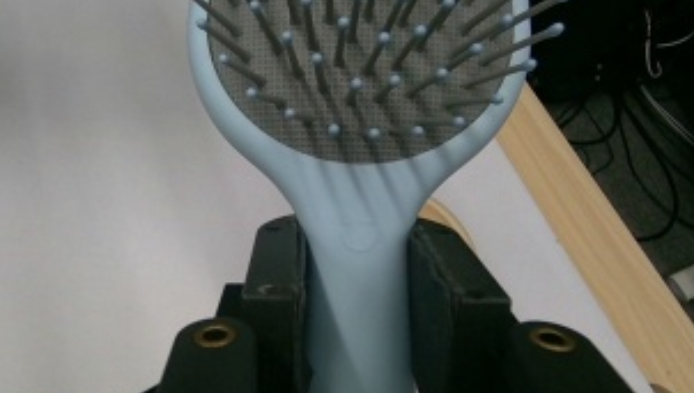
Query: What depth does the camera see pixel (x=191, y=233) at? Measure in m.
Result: 0.341 meters
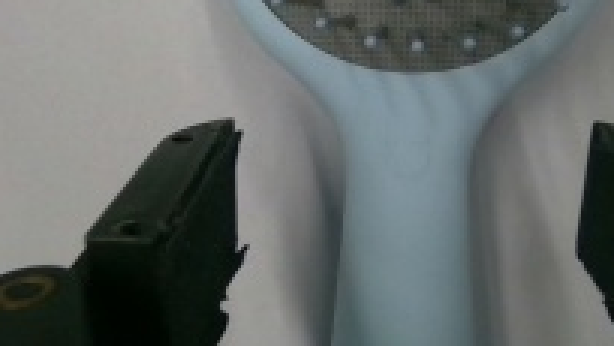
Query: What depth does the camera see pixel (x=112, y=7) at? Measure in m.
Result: 0.132 meters
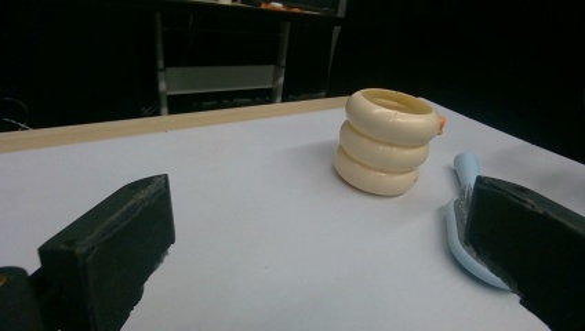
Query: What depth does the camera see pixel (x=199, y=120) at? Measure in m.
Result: 0.482 meters
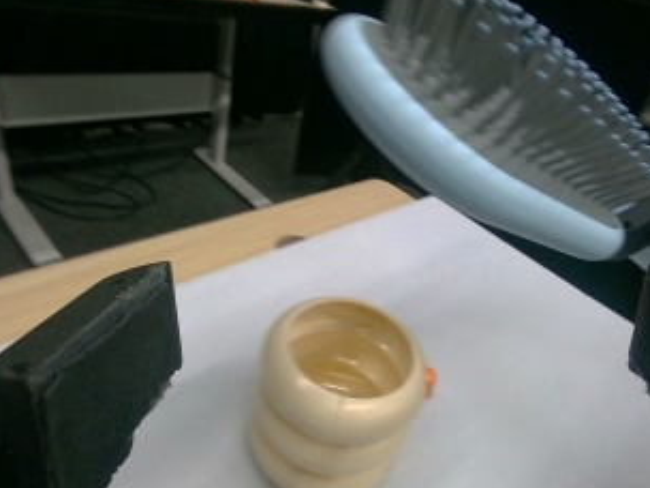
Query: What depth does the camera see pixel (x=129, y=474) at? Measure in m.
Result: 0.292 meters
